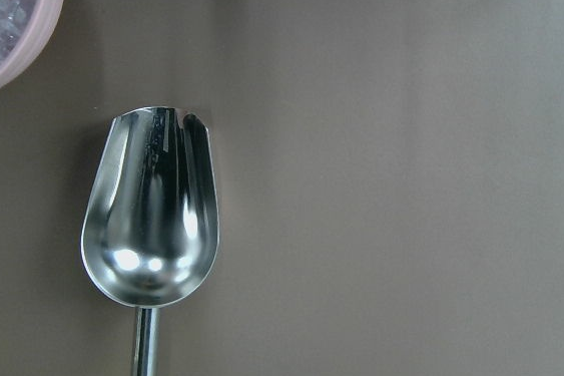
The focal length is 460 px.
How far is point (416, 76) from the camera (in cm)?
37.7
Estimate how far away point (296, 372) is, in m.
0.400
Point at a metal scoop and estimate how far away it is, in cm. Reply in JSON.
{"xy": [150, 229], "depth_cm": 34.1}
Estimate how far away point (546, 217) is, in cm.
40.3
